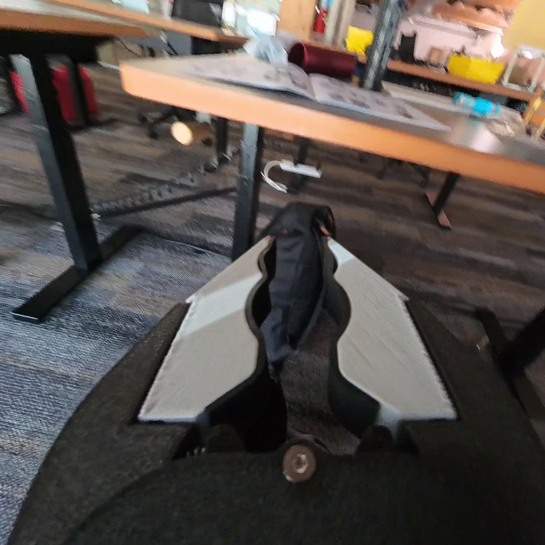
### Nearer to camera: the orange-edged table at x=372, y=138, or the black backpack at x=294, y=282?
The orange-edged table is closest.

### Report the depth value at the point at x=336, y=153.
Depth: 2823 mm.

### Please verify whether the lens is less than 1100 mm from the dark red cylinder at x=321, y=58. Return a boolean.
true

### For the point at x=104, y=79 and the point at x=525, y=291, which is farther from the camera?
The point at x=104, y=79 is farther.

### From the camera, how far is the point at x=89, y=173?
Looks like 1811 mm.

